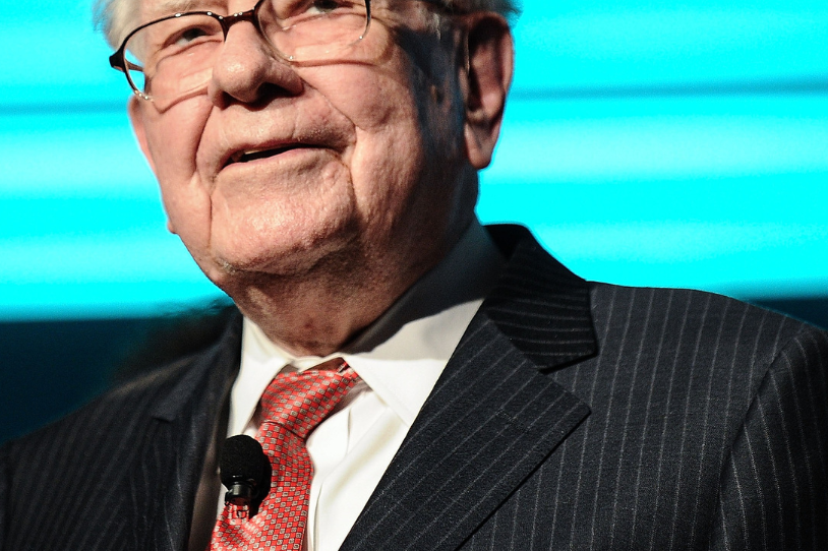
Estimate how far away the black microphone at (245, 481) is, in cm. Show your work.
Opposite edges: (243, 434), (250, 517)
Actual span parallel to the image plane ≈ 3.4 cm
Span in pixels = √((250 - 243)² + (517 - 434)²) = 83 px
Focal length ≈ 4440 px
Depth = focal length × actual span / span in pixels = 4440 × 3.4 / 83 = 181.9 cm
